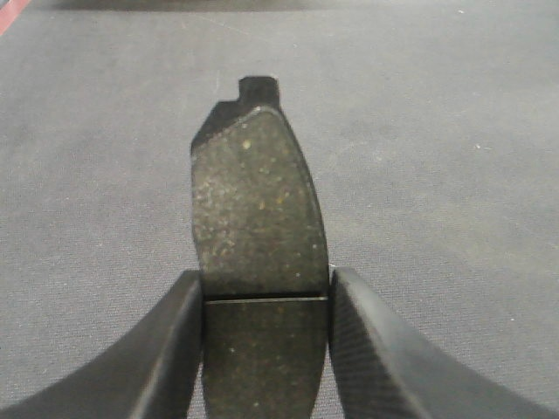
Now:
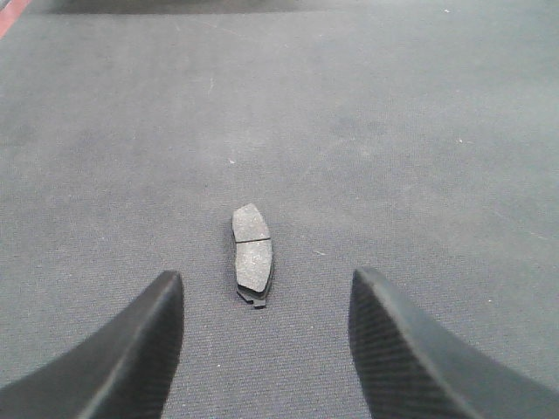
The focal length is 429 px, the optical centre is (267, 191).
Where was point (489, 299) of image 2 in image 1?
[512, 318]
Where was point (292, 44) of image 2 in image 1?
[301, 44]
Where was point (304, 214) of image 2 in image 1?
hidden
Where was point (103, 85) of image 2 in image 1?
[105, 84]
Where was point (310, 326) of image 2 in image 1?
hidden
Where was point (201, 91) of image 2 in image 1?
[206, 91]
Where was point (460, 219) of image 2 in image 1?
[479, 230]
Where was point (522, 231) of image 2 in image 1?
[545, 244]
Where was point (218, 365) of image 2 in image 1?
hidden
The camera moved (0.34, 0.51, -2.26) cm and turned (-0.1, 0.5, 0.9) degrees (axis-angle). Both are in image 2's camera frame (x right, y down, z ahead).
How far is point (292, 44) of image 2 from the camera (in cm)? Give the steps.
Same point in image 1: (301, 44)
Lens distortion: small
With the camera's turn undone = (301, 44) rotated by (0.1, -0.5, -0.9) degrees = (295, 43)
Shift in x = 295 - 292 = 3 px, too small to triangulate
Depth by eye ≈ 69.9 cm
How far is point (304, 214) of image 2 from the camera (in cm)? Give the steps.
Same point in image 1: hidden, so can't triangulate
Depth by eye ≈ 42.7 cm
